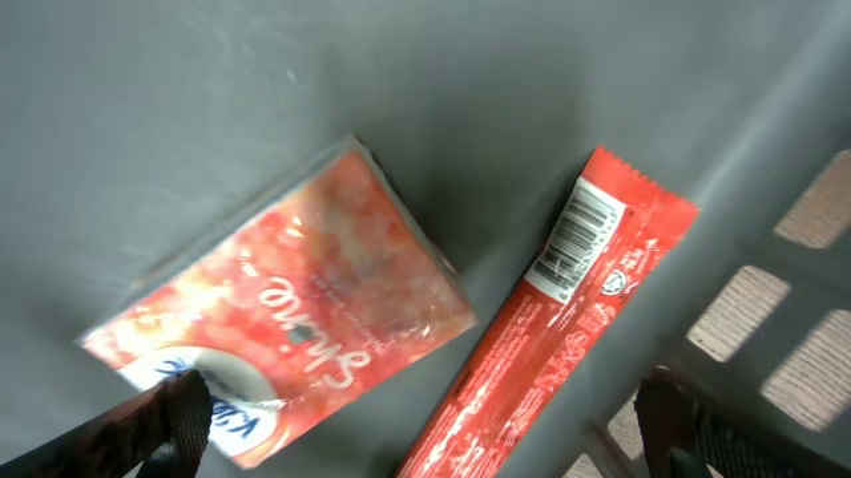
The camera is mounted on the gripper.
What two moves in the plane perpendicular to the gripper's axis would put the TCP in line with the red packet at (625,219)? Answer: 0.055 metres to the right / 0.026 metres up.
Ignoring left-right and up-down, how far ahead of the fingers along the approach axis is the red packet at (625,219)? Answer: Approximately 0.037 metres.
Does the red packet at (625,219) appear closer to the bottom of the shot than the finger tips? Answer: No.
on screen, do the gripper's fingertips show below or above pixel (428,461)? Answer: Above.
